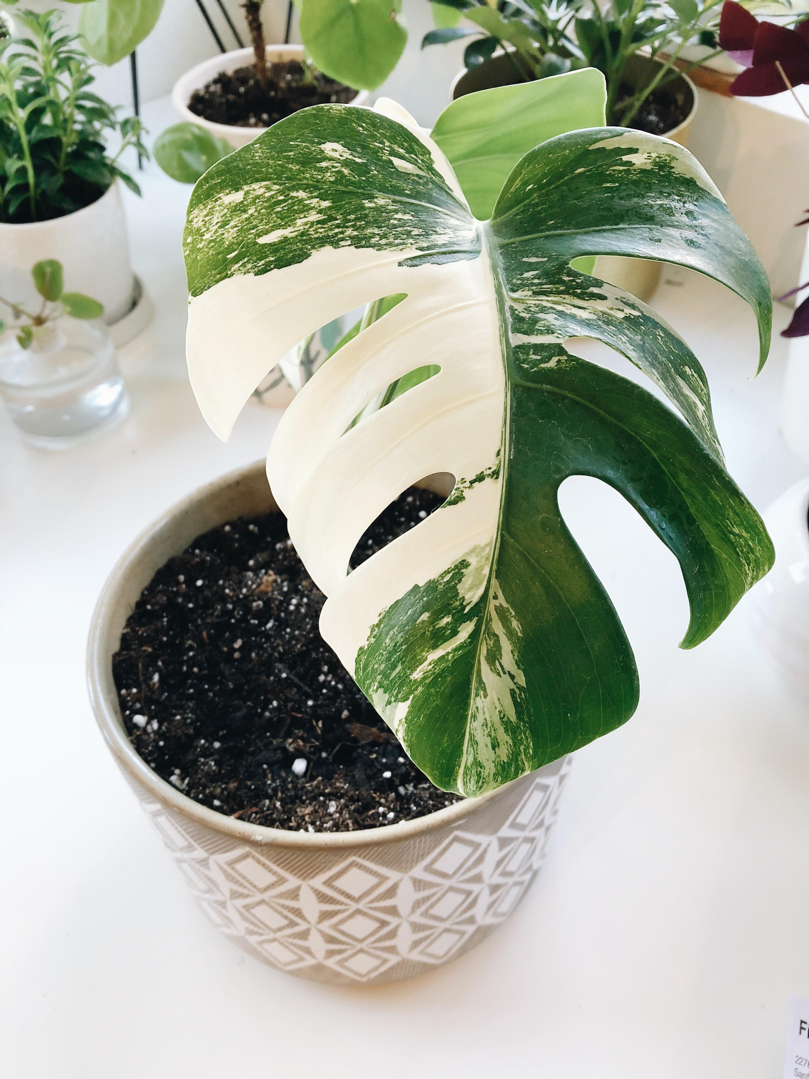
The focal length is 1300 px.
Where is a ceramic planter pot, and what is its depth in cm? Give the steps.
Pixel: (325, 873)
Opposite edges: (100, 597), (454, 955)
Apparent size = √((454 - 100)² + (955 - 597)²) = 503 px
True size ≈ 17.0 cm
Depth = focal length · true size / apparent size = 1300 · 17.0 / 503 = 43.9 cm
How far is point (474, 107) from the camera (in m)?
0.42
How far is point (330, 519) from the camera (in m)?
0.34
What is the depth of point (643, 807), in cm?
56.6
